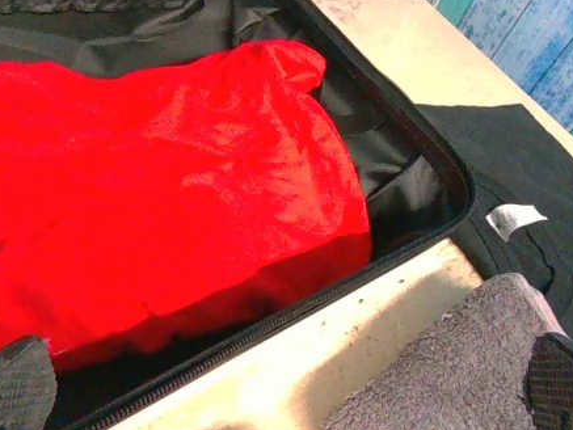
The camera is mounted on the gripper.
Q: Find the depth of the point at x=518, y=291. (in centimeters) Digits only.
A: 36.2
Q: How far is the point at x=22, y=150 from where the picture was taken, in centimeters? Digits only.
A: 30.7
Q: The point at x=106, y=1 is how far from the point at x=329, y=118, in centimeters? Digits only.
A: 20.5
